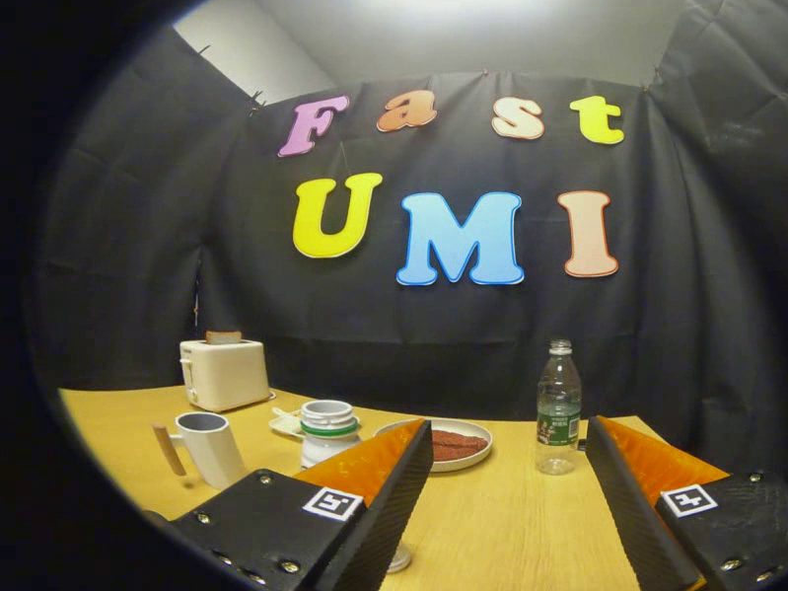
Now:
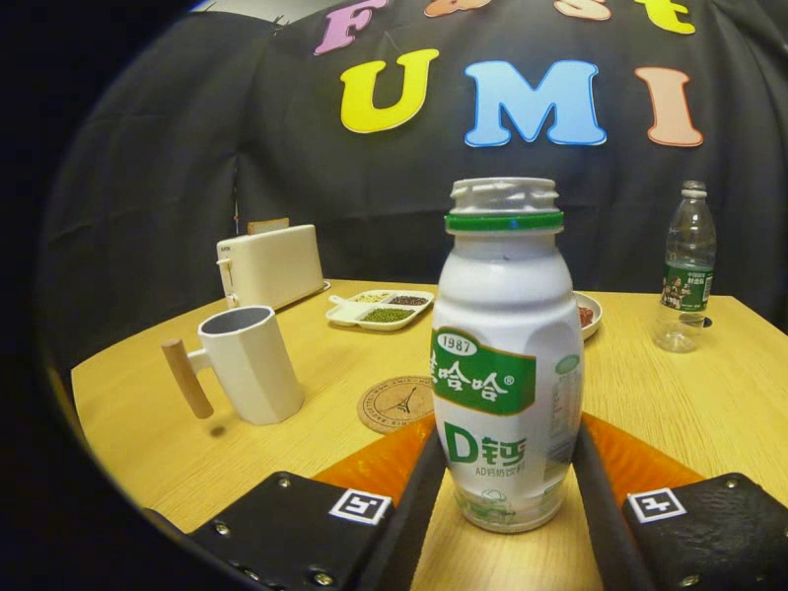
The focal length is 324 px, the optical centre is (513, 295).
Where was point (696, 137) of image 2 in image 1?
[611, 265]
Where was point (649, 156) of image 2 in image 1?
[565, 289]
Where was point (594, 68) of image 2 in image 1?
[518, 200]
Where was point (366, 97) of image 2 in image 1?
[315, 218]
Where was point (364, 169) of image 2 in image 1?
[310, 291]
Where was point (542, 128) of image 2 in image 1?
[466, 269]
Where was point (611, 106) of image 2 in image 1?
[532, 238]
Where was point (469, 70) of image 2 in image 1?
[406, 202]
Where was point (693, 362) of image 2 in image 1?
[565, 484]
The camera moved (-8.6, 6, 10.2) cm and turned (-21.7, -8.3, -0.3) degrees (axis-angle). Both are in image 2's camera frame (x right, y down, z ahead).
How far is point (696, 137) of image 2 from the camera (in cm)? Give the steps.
Match in image 1: (611, 265)
Lens distortion: too large to triangulate
Depth ≈ 69.4 cm
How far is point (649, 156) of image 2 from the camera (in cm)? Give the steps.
Match in image 1: (565, 289)
Lens distortion: too large to triangulate
Depth ≈ 73.3 cm
